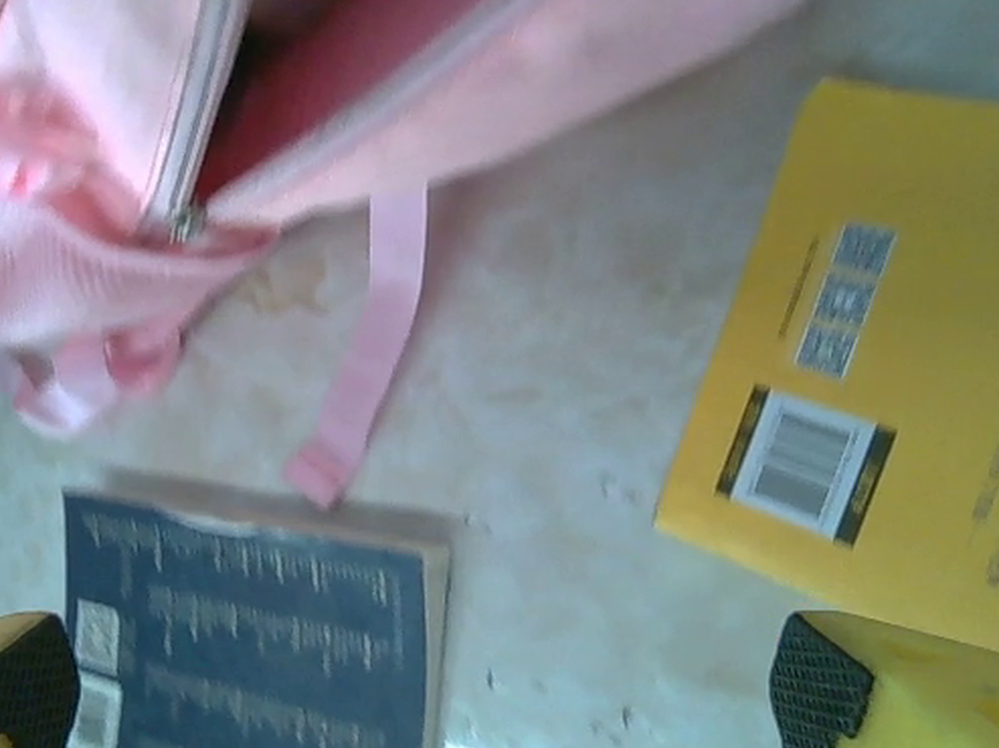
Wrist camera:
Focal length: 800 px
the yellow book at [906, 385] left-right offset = 13.3 centimetres to the right.
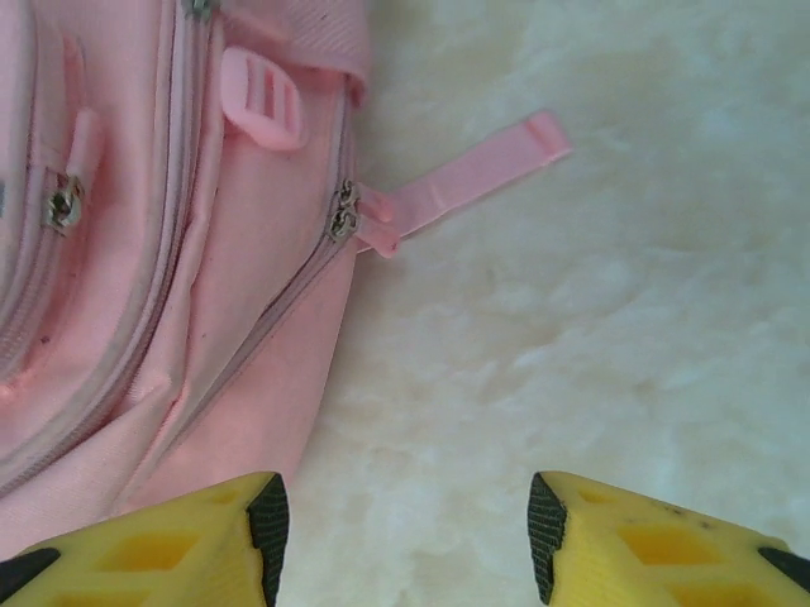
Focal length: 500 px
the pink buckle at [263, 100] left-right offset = 4.6 centimetres to the left.
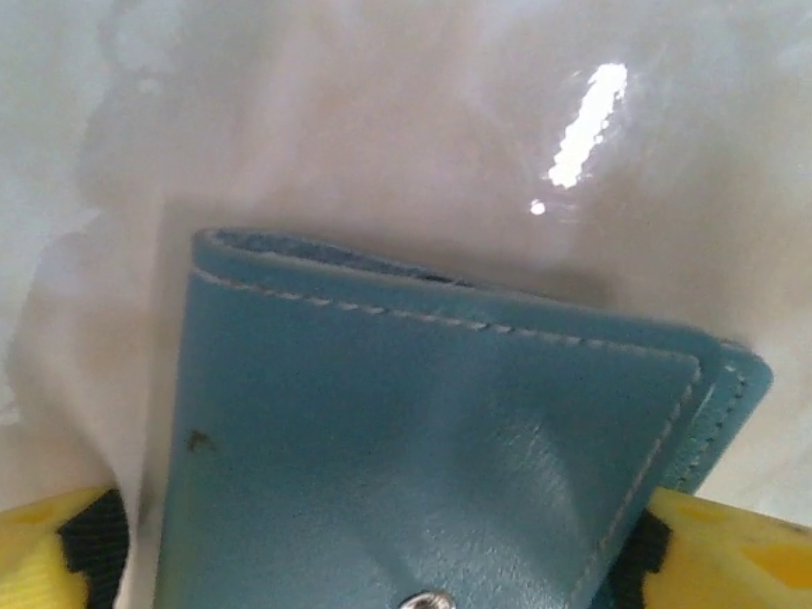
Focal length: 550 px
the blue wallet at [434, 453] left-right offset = 0.8 centimetres to the right.
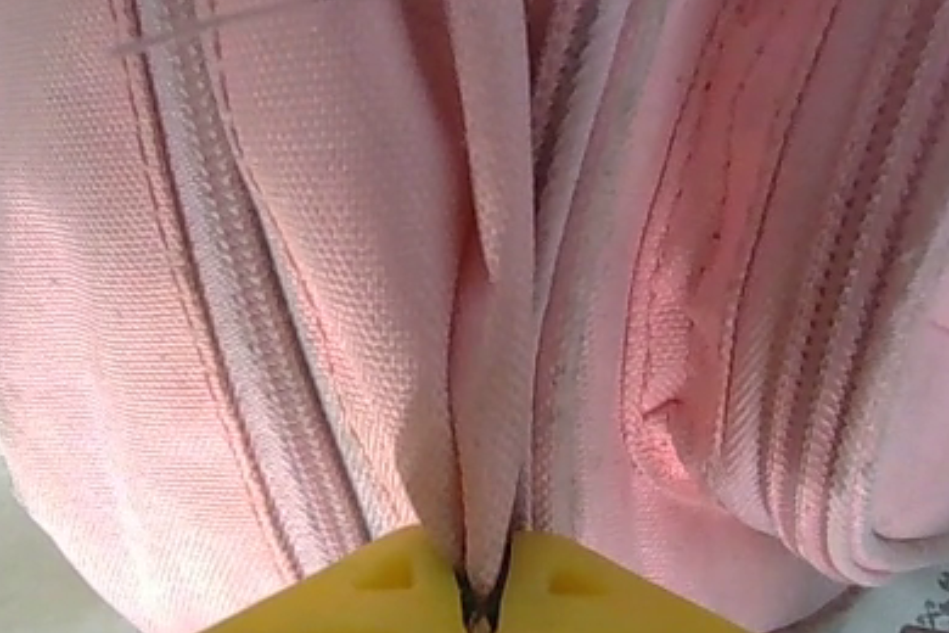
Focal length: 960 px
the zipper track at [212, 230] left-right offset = 2.8 centimetres to the left.
